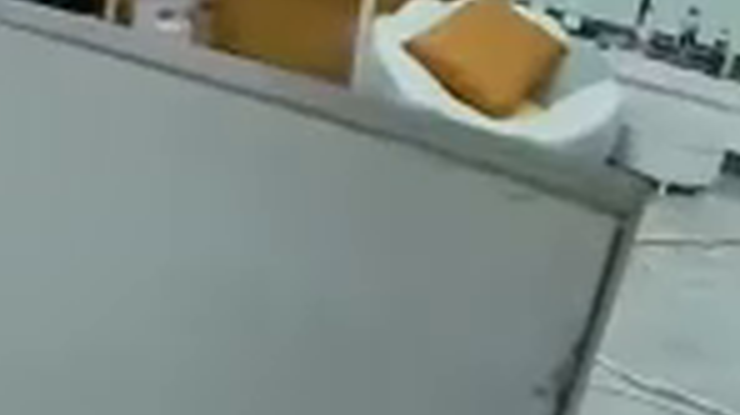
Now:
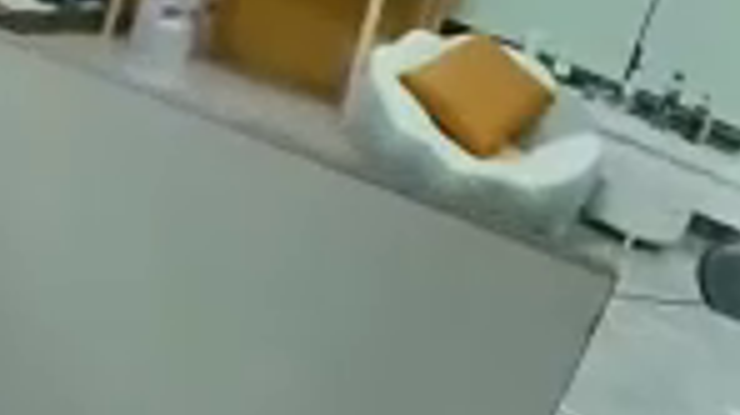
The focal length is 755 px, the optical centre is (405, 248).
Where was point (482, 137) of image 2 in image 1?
[496, 97]
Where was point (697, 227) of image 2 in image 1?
[733, 166]
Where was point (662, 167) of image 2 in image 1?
[687, 108]
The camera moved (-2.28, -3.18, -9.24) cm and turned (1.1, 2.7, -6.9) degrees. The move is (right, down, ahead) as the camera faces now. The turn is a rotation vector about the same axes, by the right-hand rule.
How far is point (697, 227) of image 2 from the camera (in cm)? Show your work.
Match in image 1: (733, 166)
Lens distortion: too large to triangulate
Depth ≈ 313.7 cm
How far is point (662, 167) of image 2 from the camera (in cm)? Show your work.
Match in image 1: (687, 108)
Lens distortion: too large to triangulate
Depth ≈ 291.9 cm
